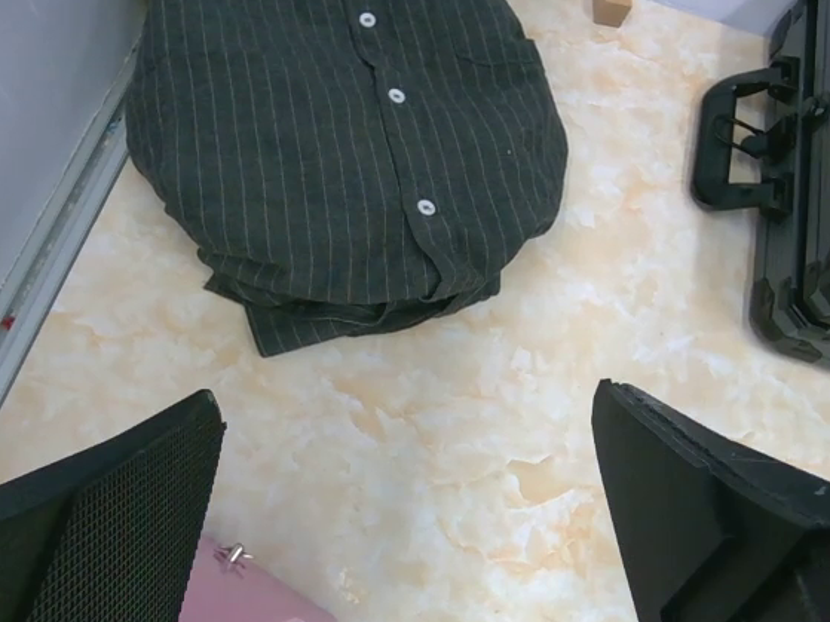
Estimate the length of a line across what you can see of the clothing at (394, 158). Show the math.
True size: about 29.0 cm
Endpoints: (132, 158), (566, 158)
Apparent size = 566 - 132 = 434 px
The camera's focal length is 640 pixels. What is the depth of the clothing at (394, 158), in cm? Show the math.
Distance from the camera = focal length * true size / apparent size = 640 * 29.0 / 434 = 42.8 cm
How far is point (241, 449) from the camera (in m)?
0.39
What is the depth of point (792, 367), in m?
0.47
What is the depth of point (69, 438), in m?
0.37
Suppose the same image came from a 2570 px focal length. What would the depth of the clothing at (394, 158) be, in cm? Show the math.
Distance from the camera = focal length * true size / apparent size = 2570 * 29.0 / 434 = 171.7 cm
